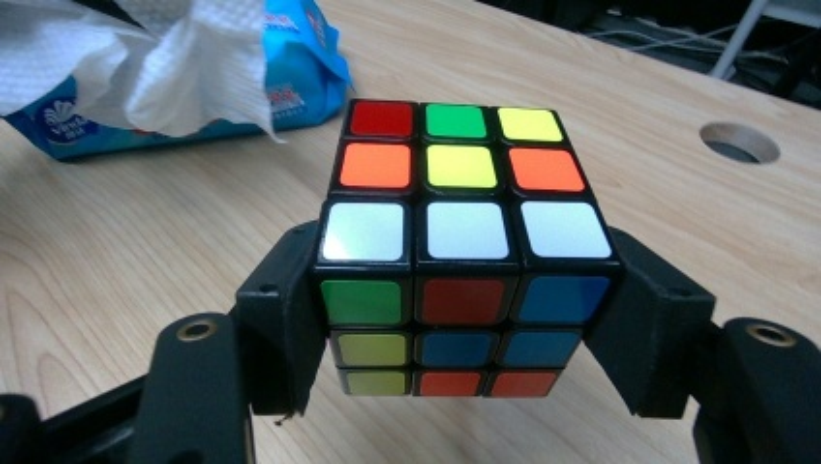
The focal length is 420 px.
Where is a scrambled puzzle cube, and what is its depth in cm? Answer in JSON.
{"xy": [461, 252], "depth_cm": 6.7}
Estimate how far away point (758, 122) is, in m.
0.311
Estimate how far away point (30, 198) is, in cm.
25.5
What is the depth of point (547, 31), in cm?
41.8
